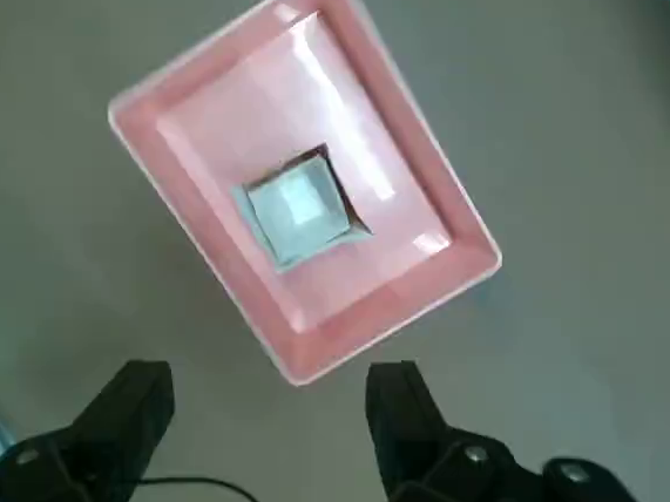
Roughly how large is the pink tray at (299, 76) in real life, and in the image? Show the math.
Actual size ~ 31.9 cm
Opposite edges: (217, 33), (409, 321)
Size in pixels = sqrt((409 - 217)**2 + (321 - 33)**2) = 346 px
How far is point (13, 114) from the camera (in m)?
0.496
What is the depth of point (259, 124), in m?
0.501
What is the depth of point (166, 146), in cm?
49.3
